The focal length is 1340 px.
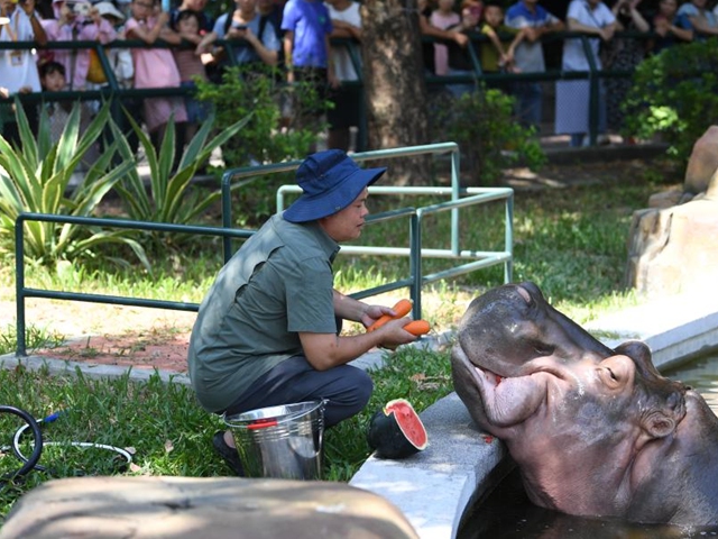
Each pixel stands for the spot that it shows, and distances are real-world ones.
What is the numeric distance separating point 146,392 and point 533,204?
6.99 m

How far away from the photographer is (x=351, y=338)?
510cm

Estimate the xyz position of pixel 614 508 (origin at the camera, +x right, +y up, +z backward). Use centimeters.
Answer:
(96, -90, -502)

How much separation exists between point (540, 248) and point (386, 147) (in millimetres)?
2523

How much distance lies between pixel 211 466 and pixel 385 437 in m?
0.77

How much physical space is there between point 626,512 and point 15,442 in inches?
93.4

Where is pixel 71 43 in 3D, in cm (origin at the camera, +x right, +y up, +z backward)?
(-245, 193, -1146)

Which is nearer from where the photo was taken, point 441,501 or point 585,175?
point 441,501

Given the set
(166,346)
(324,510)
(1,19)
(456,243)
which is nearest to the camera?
(324,510)

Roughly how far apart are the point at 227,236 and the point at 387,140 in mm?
6193

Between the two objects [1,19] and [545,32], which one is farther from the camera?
[545,32]

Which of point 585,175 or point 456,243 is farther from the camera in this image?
point 585,175

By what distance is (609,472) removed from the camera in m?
5.01

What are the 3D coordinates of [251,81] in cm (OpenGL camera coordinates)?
(-94, 164, -1172)

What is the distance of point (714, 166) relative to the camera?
9.31 metres

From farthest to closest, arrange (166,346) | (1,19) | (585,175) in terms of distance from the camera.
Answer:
(585,175)
(1,19)
(166,346)

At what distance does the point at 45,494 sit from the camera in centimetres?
320

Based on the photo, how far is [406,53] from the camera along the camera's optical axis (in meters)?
12.3

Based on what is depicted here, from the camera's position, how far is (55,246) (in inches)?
364

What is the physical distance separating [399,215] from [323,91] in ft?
20.5

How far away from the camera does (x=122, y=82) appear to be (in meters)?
11.9

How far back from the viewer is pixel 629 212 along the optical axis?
12.2 m

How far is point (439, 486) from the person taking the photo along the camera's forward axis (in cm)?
476
